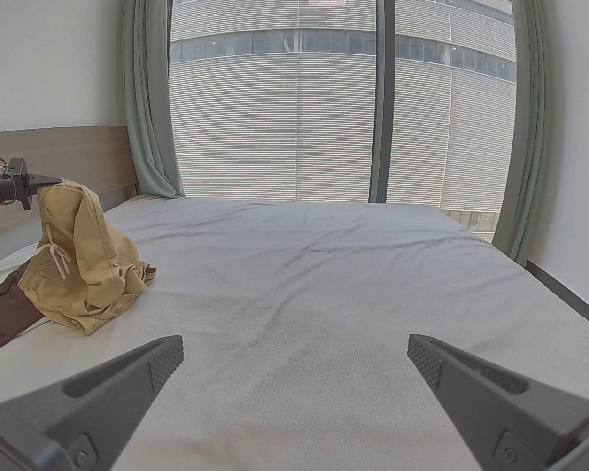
Which is nearest the camera out of the spot at x=109, y=293 and the spot at x=341, y=113?
Answer:
The spot at x=109, y=293
Which is nearest the camera out of the spot at x=391, y=280 and the spot at x=251, y=151?
Answer:
The spot at x=391, y=280
Which is nearest the camera out of the spot at x=297, y=285 and the spot at x=150, y=149?
Answer:
The spot at x=297, y=285
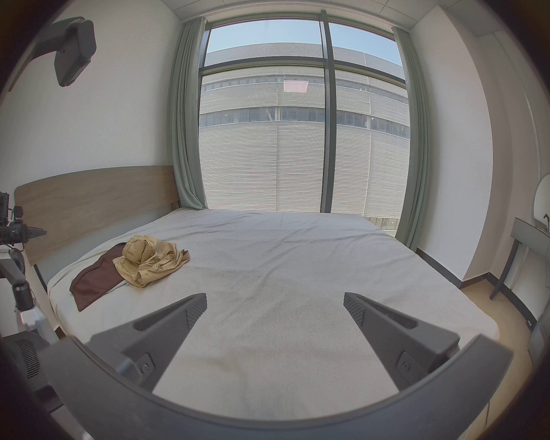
Which is nearest the camera out of the spot at x=187, y=244 and the spot at x=227, y=339?
Answer:
The spot at x=227, y=339
Which is nearest the camera out of the spot at x=365, y=283 and the spot at x=356, y=216?
Answer:
The spot at x=365, y=283
Which is nearest the camera out of the spot at x=391, y=279 and the spot at x=246, y=110?
Answer:
The spot at x=391, y=279
